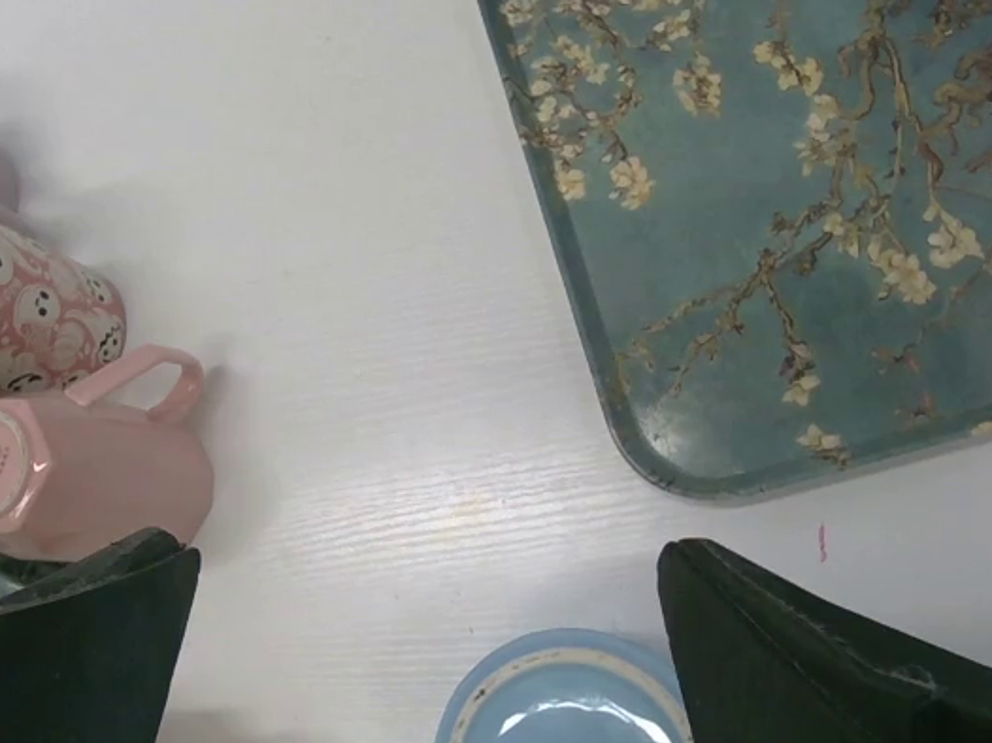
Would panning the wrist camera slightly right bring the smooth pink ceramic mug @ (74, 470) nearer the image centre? no
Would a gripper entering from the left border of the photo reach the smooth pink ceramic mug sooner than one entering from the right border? yes
